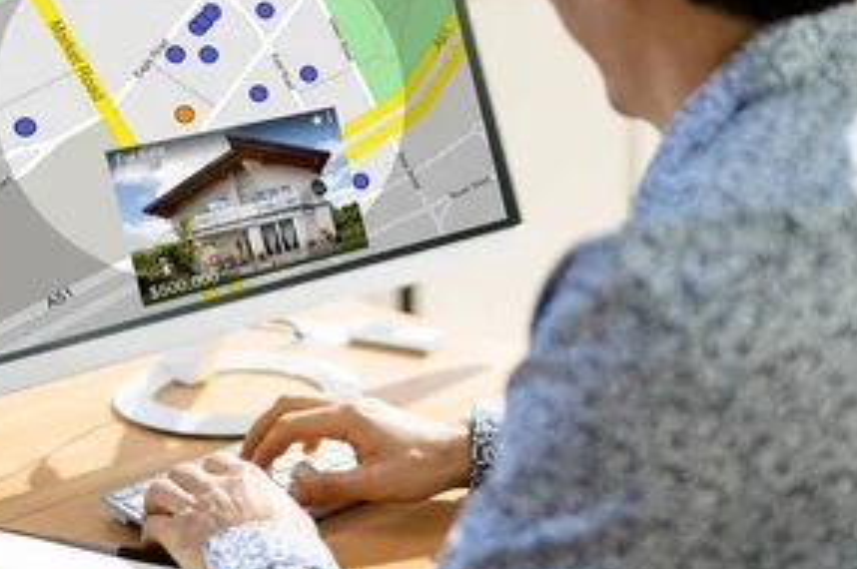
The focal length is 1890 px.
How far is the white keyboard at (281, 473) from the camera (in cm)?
151.2
